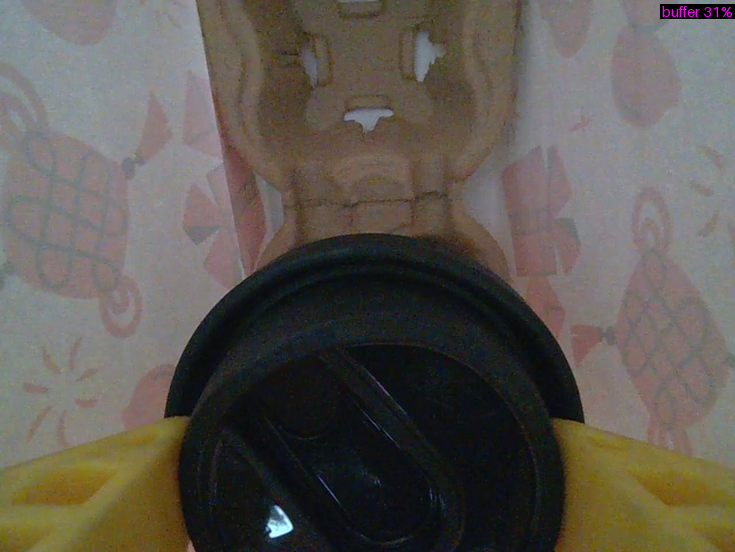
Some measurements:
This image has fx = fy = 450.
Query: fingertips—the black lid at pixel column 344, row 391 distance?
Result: 1.9 centimetres
